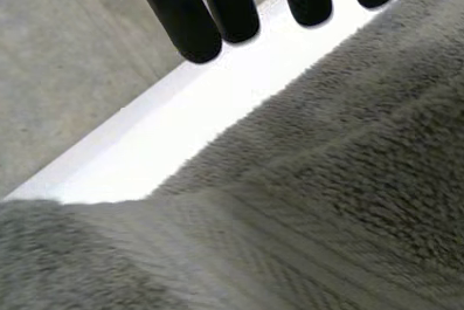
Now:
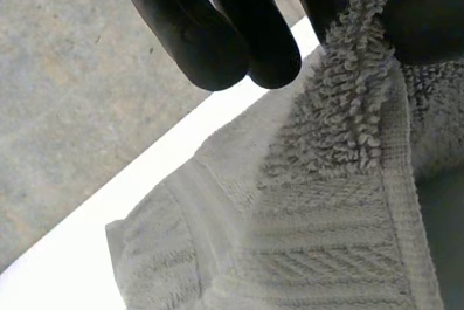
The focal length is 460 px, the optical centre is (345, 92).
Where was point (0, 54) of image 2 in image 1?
out of view
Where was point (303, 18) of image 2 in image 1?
[153, 86]
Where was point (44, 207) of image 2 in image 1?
out of view
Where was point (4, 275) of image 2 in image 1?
out of view
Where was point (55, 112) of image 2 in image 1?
out of view
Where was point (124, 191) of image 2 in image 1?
out of view
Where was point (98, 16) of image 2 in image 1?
out of view
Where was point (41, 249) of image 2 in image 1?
out of view
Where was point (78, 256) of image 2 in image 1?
out of view
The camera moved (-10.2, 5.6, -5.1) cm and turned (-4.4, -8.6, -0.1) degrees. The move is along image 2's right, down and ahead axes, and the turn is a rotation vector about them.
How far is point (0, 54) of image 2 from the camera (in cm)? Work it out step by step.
Match in image 1: out of view, so can't triangulate
Depth by eye ≈ 55.1 cm
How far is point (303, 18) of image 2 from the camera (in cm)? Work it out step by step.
Match in image 1: (153, 86)
Lens distortion: small
With the camera's turn undone = (153, 86) rotated by (4.4, 8.6, 0.1) degrees = (229, 51)
Disparity in x = 229 - 303 = -74 px
Pixels from centre = 229 - 345 = -116 px
Depth = (focal length · move right - pixels from centre · move ahead) / disparity = (460 · (-10.2) - (-116) · (-5.1)) / (-74) = (-4692 - 591.6) / (-74) = -5283.6 / (-74) = 71.4 cm
